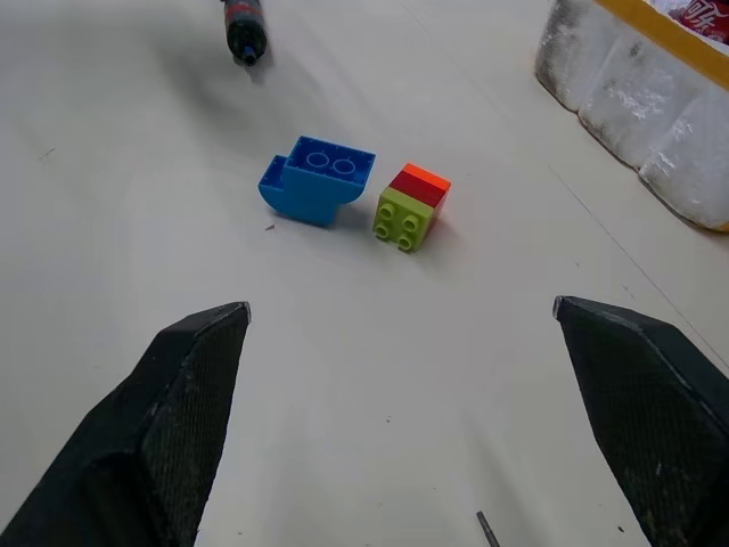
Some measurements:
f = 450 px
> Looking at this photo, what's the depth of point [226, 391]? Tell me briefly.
Estimated at 8.7 centimeters.
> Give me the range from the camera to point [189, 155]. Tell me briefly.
Roughly 29.2 centimeters.
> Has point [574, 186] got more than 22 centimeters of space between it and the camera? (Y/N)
Y
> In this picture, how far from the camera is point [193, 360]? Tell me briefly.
Its depth is about 7.2 centimeters.
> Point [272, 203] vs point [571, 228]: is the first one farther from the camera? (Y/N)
N
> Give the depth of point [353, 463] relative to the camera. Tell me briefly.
Close to 19.0 centimeters.
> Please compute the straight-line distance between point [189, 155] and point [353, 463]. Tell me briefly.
Just about 21.7 centimeters.
